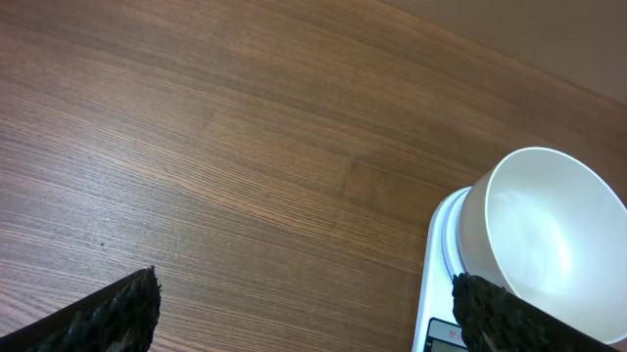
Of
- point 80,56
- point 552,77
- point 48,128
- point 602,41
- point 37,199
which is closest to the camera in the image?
point 37,199

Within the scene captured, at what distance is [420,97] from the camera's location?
0.427 metres

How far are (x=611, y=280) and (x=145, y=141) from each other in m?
0.461

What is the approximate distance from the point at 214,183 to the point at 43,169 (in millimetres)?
150

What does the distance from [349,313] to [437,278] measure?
0.309ft

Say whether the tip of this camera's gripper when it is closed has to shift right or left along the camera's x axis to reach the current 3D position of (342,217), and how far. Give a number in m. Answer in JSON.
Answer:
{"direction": "right", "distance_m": 0.031}

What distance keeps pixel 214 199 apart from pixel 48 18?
0.275 m

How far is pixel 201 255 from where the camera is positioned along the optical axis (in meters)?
0.292

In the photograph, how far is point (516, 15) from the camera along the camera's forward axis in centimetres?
44.6

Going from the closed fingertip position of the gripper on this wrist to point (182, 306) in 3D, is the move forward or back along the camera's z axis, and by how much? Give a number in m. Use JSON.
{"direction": "forward", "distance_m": 0.178}

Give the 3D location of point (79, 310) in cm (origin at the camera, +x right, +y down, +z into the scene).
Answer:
(-5.0, 2.8, 6.7)

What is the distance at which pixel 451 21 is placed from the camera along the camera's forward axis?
47.7 centimetres

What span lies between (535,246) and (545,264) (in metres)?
0.019

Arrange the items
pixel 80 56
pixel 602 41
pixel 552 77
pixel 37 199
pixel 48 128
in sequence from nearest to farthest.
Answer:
pixel 37 199
pixel 48 128
pixel 80 56
pixel 602 41
pixel 552 77

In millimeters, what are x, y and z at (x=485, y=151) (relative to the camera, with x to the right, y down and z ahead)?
(228, -35, 420)

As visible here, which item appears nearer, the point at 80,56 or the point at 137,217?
the point at 137,217

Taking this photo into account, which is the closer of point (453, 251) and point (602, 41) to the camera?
point (453, 251)

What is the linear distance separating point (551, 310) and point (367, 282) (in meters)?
0.171

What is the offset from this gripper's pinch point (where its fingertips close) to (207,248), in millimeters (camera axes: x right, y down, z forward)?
(-98, 33, 200)

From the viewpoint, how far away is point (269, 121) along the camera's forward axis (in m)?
0.360

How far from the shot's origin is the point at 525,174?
321mm

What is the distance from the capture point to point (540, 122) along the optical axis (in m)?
0.465

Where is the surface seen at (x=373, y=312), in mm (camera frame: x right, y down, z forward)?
(58, 132, 309)

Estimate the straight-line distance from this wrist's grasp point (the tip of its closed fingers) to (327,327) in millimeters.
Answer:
226

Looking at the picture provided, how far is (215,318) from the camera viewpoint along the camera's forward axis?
0.276 m

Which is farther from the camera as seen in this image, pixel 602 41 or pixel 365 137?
pixel 602 41

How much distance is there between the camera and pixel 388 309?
1.028 feet
